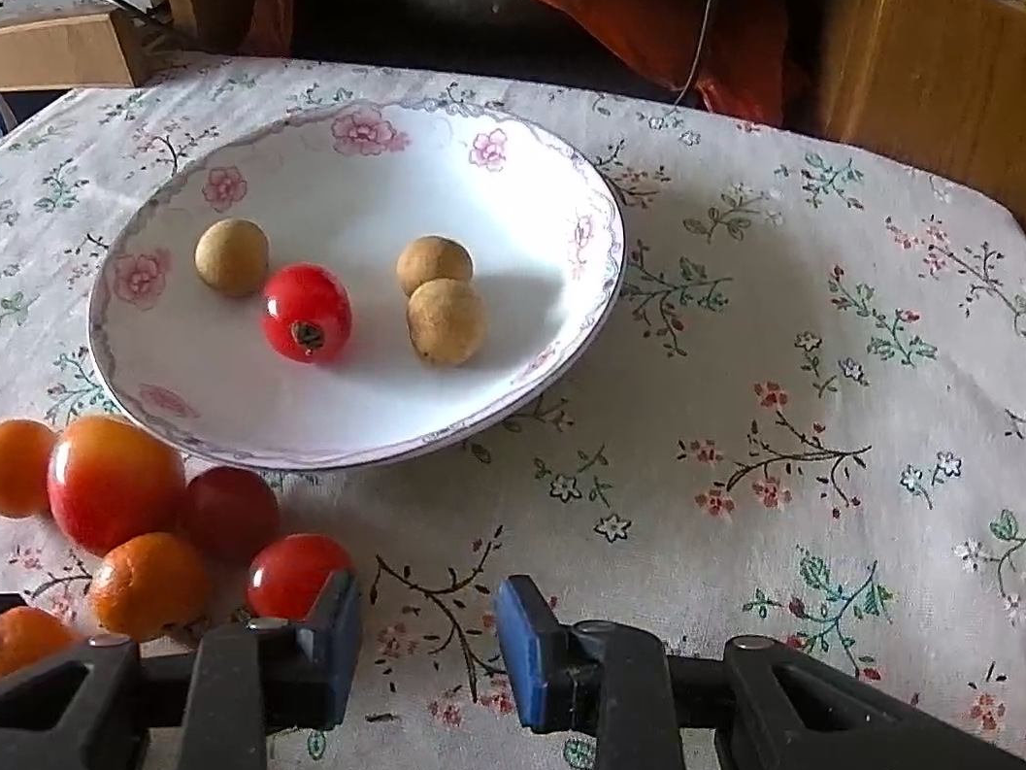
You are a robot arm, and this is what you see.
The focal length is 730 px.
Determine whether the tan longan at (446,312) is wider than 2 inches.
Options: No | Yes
No
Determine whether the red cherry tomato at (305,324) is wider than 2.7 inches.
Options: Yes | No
No
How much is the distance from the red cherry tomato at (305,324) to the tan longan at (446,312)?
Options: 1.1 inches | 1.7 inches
1.7 inches
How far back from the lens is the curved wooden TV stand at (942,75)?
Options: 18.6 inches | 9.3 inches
9.3 inches
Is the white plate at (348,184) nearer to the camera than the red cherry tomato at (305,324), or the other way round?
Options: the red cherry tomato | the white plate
the red cherry tomato
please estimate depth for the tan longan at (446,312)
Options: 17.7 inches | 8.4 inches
8.4 inches
